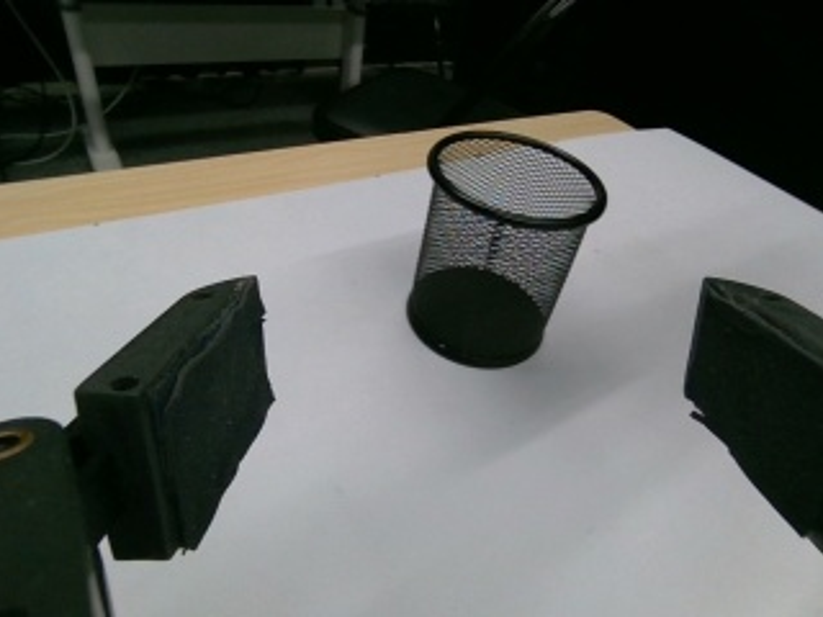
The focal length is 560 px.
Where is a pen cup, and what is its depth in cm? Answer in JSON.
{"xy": [515, 194], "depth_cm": 31.5}
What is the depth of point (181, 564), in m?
0.206
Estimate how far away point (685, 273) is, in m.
0.420
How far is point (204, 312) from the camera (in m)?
0.087
